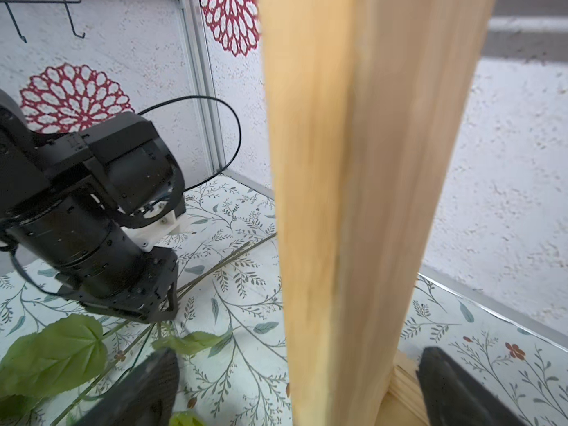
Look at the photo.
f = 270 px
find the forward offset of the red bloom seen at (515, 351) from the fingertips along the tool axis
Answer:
about 15.1 cm
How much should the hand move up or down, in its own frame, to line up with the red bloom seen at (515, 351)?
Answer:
down by 18.8 cm
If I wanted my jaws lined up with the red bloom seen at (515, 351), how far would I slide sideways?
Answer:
right by 24.5 cm
